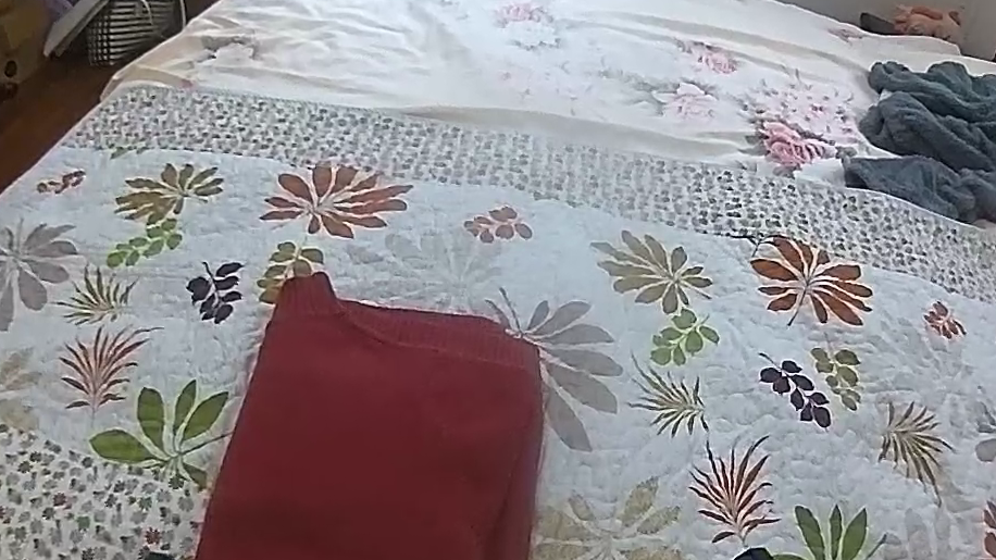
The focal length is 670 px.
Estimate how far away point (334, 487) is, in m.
0.485
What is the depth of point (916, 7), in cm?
159.5
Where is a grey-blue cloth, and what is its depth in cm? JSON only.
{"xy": [978, 152], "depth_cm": 87.9}
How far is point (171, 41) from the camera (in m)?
1.086
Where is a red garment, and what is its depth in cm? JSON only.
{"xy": [374, 490], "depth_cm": 48.5}
